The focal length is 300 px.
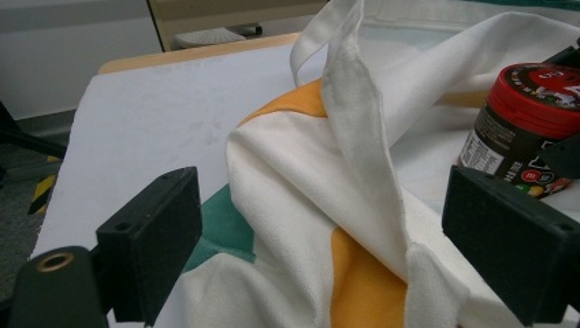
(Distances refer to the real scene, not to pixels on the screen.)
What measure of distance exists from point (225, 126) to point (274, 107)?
0.325 feet

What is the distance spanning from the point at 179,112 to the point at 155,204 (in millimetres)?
241

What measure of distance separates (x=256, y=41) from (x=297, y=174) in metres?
0.38

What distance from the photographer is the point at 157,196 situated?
0.08 meters

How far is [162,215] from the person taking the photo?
0.07m

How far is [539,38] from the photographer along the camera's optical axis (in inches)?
9.43

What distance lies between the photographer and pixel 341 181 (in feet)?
0.52

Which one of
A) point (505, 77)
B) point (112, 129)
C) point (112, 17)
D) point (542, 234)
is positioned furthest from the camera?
point (112, 17)

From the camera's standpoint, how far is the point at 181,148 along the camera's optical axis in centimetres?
25.3

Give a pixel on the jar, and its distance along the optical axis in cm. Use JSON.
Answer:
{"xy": [525, 123], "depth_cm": 16.4}

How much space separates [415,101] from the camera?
209mm

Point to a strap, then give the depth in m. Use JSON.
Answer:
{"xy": [356, 116], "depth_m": 0.153}

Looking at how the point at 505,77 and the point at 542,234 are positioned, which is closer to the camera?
the point at 542,234

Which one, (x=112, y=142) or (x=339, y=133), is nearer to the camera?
(x=339, y=133)

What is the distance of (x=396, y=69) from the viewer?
222mm

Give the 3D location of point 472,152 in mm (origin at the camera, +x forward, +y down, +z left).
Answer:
(202, -8, -125)

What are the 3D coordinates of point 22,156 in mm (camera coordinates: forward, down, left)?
(1197, -31, 1089)

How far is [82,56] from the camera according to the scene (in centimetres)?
116.9

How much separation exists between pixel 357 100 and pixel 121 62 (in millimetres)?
410
